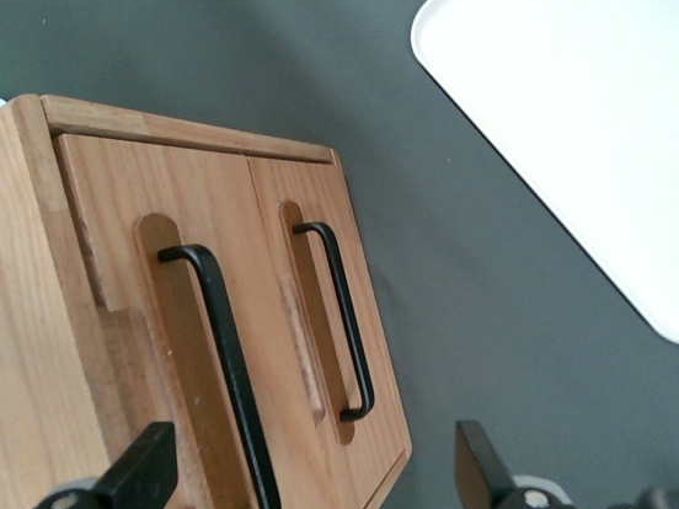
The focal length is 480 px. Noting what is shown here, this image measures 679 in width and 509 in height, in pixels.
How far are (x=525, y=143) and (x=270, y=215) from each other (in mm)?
235

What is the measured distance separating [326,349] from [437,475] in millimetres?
229

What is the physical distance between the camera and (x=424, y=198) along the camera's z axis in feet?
1.56

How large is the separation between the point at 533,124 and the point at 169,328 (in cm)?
34.4

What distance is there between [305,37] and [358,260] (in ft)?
0.80

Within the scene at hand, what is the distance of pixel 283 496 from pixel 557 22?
429mm

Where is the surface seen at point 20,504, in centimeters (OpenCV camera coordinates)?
(-17.6, 13.8, 25.6)

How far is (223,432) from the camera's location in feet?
0.90

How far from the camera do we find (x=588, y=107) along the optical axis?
397 mm

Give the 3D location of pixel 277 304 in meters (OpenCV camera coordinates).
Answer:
(-0.047, 0.038, 0.358)

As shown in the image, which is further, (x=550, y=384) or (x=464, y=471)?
(x=550, y=384)

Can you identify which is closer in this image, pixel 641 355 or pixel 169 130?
pixel 169 130

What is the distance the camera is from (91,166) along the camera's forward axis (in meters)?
0.24

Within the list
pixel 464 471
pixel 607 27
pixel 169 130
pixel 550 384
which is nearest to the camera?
pixel 464 471

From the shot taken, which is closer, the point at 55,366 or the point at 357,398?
the point at 55,366

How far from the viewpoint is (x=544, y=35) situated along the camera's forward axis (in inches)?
15.91

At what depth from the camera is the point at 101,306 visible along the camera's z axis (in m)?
0.23

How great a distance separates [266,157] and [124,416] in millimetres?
238

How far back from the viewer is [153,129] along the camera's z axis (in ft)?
0.93

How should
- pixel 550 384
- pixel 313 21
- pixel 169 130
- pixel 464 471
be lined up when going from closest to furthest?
pixel 464 471
pixel 169 130
pixel 550 384
pixel 313 21

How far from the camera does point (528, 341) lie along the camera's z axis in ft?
1.47

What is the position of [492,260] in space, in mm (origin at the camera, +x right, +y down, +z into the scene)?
(146, 6, 453)

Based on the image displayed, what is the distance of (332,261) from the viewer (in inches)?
15.33
